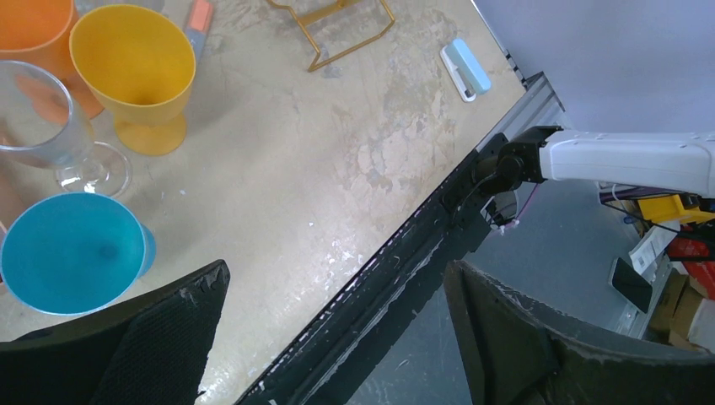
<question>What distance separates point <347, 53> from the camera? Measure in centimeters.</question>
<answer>55.6 cm</answer>
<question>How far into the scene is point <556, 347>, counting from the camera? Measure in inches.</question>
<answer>3.0 in</answer>
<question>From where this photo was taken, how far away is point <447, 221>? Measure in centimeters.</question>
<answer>60.1 cm</answer>
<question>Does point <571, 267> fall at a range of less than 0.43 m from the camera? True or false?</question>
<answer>false</answer>
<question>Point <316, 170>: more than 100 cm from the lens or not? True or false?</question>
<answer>false</answer>
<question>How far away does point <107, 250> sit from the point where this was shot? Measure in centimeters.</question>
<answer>35.5 cm</answer>
